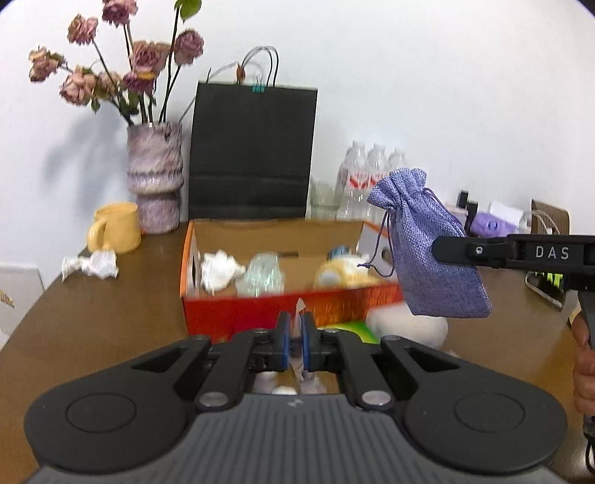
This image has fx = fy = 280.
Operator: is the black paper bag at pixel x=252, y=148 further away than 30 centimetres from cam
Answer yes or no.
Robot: Yes.
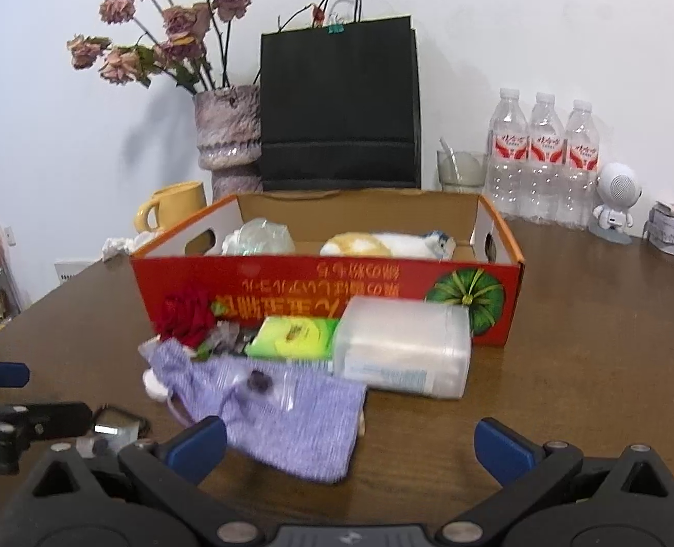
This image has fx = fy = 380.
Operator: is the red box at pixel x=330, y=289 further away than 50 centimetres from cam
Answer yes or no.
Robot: No.
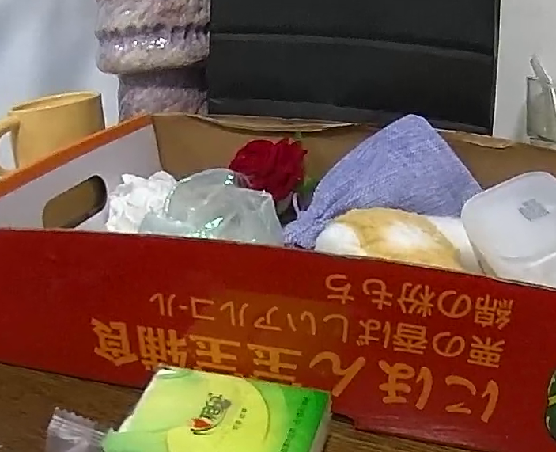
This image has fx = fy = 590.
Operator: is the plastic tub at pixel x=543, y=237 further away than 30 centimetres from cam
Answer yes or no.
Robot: No.
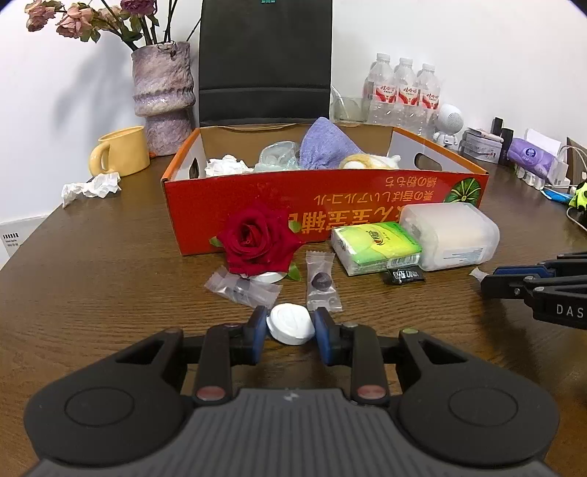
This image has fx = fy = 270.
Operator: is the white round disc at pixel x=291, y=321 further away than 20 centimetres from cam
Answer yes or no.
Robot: No.
